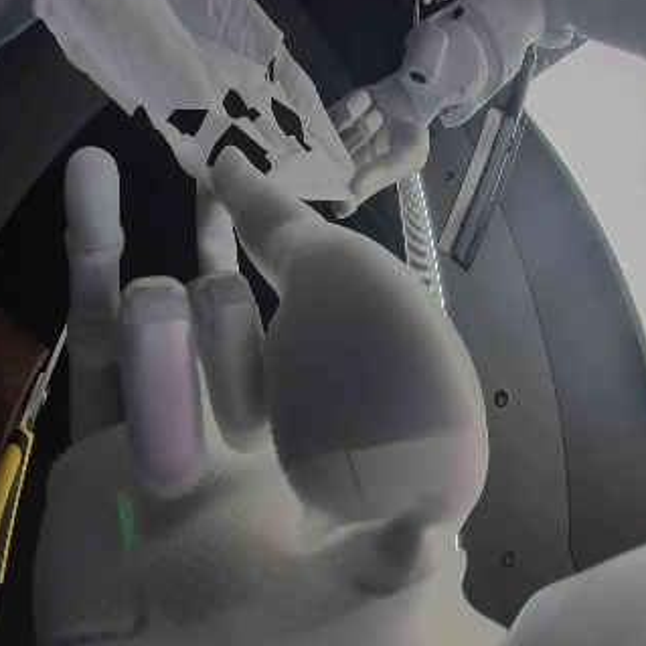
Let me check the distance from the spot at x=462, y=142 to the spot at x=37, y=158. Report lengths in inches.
90.5 in
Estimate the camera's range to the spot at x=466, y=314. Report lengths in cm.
158.3 cm
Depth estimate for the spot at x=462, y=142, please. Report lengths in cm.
175.3 cm
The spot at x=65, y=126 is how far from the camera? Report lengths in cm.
16.6 cm
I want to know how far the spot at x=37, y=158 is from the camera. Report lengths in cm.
14.6 cm
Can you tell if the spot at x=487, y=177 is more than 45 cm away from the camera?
yes
